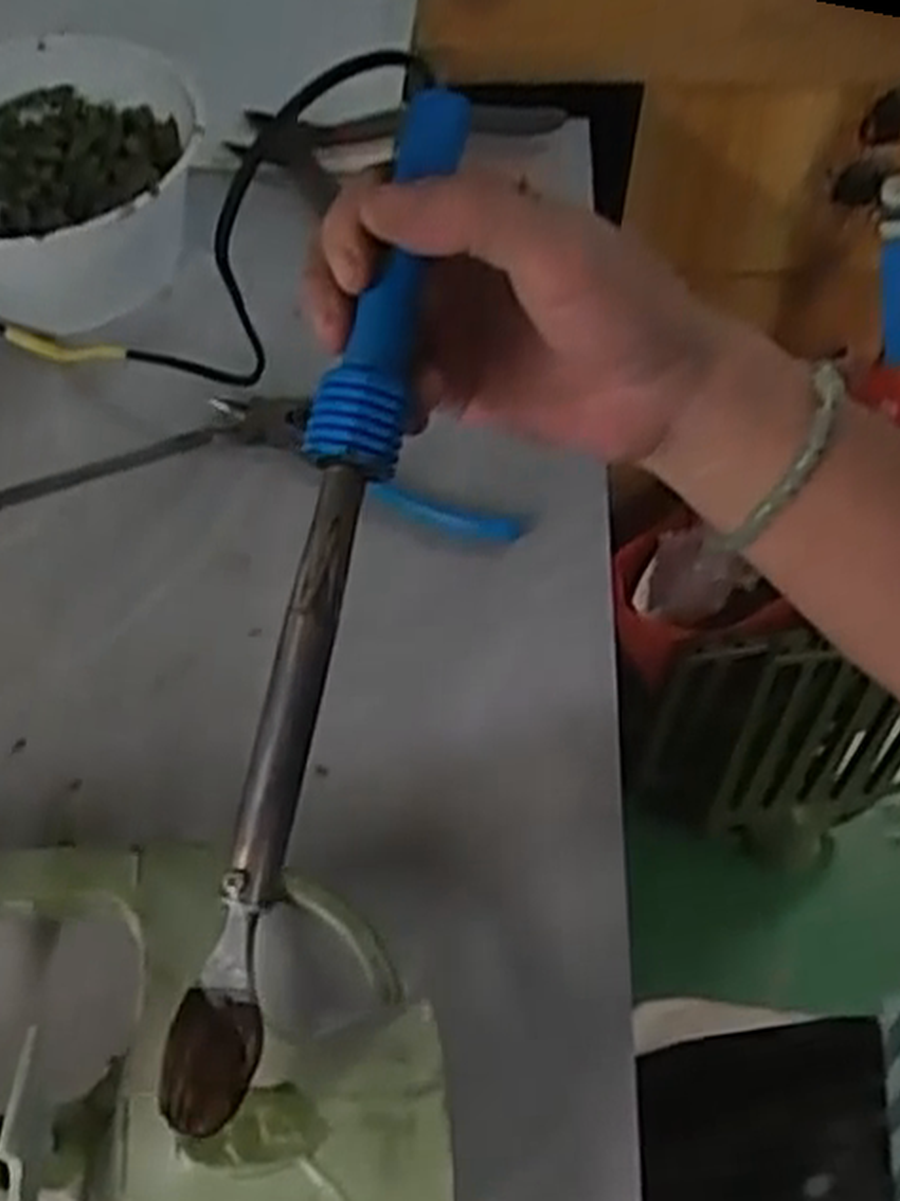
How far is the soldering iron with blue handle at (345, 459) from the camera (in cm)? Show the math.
Edge pixels: (439, 87), (187, 1136)
True span: about 29.5 cm
Span in pixels = sqrt((439 - 187)^2 + (1136 - 87)^2) = 1079 px
Focal length: about 1240 px
Distance = focal length * true span / span in pixels = 1240 * 29.5 / 1079 = 33.9 cm
